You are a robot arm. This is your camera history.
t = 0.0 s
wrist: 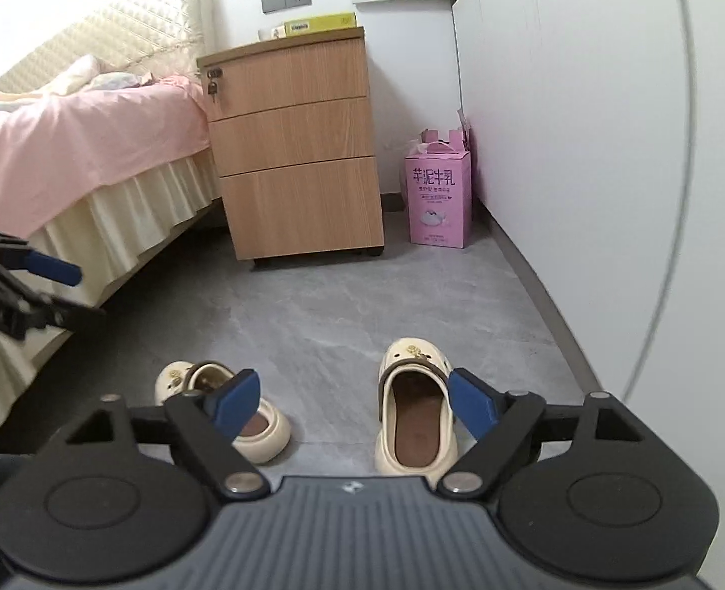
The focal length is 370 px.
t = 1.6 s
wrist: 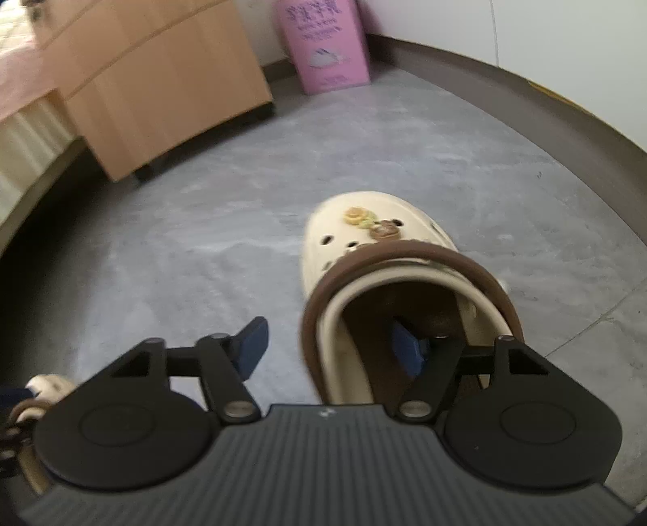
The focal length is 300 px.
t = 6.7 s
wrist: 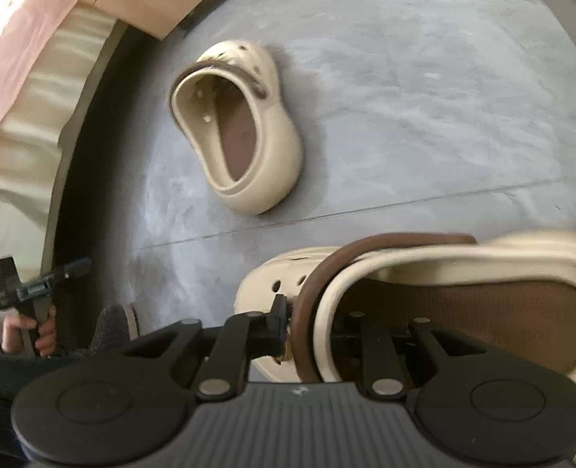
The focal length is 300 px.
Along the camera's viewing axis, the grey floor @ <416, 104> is twenty-two centimetres out.
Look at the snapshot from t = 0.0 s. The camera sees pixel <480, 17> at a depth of sixty-nine centimetres.
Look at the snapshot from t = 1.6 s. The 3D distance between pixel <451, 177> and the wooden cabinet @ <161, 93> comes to fifty-two centimetres.
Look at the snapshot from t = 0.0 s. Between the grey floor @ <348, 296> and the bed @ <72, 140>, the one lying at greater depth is the grey floor.
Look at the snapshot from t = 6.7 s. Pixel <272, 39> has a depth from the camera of thirty-seven centimetres.
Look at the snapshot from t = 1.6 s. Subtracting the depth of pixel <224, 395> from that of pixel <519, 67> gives nineteen centimetres.
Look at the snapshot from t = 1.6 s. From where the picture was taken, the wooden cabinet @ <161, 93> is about forty-five centimetres away.
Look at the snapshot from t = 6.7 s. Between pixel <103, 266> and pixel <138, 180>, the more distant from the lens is pixel <103, 266>.
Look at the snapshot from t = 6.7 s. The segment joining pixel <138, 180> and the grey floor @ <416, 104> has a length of fifty-five centimetres.
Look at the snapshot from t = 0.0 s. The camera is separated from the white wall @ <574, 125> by forty-one centimetres.
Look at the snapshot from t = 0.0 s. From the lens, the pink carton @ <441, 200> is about ninety-four centimetres away.
